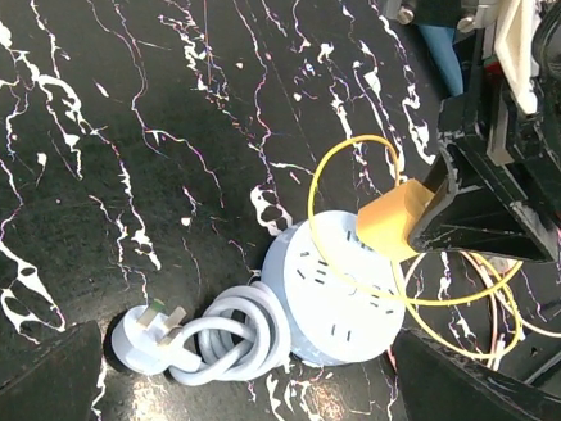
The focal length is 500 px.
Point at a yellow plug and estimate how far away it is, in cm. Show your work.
Location: (385, 222)
Endpoints: (382, 253), (400, 185)
Span in pixels = √((400 − 382)² + (253 − 185)²) = 70 px
Actual span ≈ 4.4 cm
Depth = focal length × actual span / span in pixels = 500 × 4.4 / 70 = 31.4 cm
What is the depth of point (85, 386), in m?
0.13
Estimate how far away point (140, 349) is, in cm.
26.0
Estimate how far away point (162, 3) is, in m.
0.34
